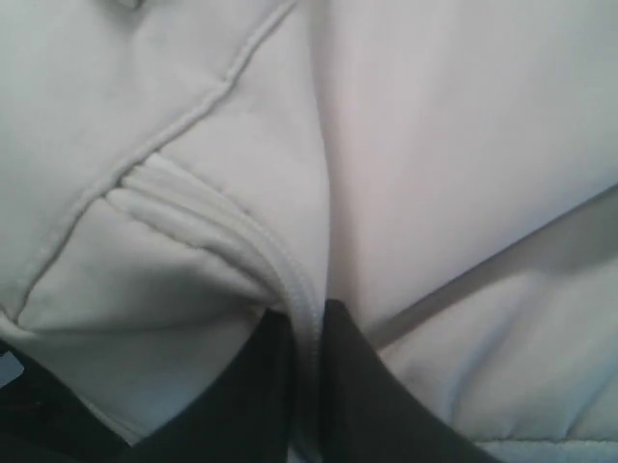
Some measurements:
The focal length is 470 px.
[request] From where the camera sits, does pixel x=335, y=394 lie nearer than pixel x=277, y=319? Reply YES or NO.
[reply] YES
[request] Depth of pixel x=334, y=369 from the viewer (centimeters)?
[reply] The camera is 8.3 cm from pixel x=334, y=369.
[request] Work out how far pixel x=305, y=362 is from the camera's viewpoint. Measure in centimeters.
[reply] It's about 9.6 cm away.
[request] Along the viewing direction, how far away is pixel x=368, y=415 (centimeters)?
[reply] Around 7.0 cm.
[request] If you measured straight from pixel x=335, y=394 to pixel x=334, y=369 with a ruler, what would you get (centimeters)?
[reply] ~0.5 cm
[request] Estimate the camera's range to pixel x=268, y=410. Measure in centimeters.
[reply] Estimated at 7.3 cm.
